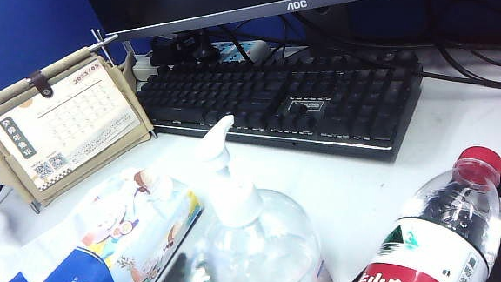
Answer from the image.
Question: can u tell if the keyboard at (291, 105) is left or right of gripper
Answer: right

Question: Report the distance the keyboard at (291, 105) lies ahead of the fingertips along the gripper's heading. (Unit: inches)
Answer: roughly 13.7 inches

